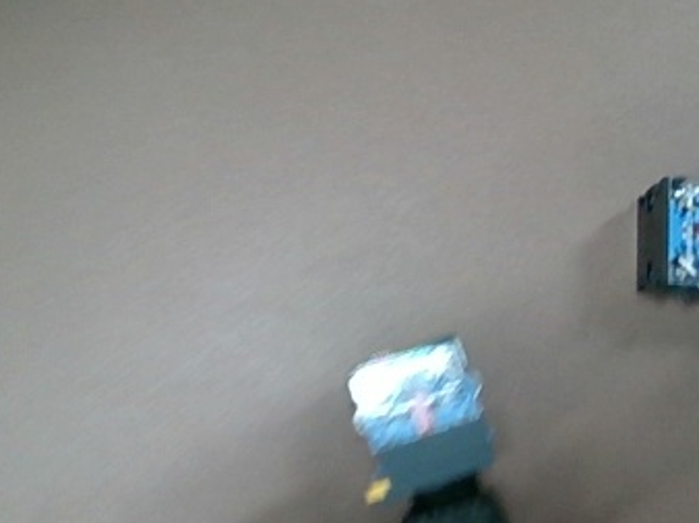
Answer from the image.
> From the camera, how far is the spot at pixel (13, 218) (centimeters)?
26.4cm
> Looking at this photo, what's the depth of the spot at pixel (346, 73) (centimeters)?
27.1cm
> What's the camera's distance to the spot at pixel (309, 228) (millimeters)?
263mm
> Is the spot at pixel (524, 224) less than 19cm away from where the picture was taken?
no
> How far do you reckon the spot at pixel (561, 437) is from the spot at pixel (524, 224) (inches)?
2.8in
